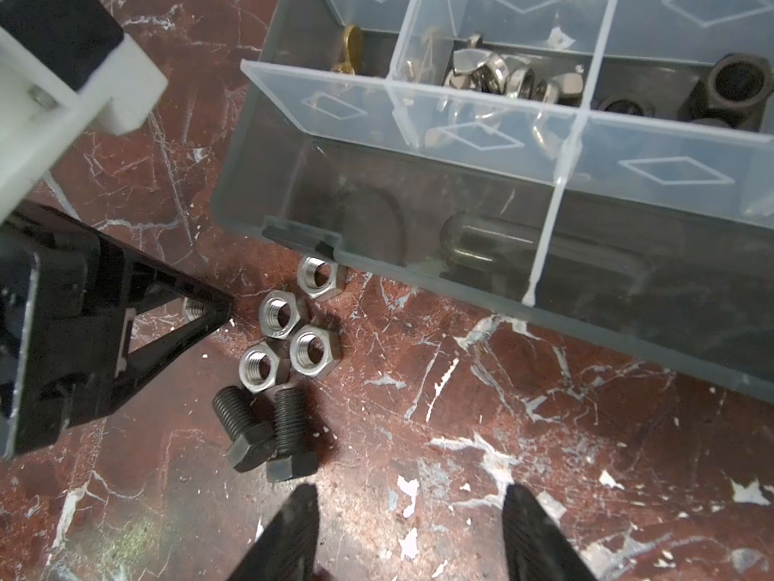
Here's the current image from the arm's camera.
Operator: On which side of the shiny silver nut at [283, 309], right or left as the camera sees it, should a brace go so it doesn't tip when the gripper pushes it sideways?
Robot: left
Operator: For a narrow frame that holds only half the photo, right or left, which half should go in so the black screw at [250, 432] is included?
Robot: left
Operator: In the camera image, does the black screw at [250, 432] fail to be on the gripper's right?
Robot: yes
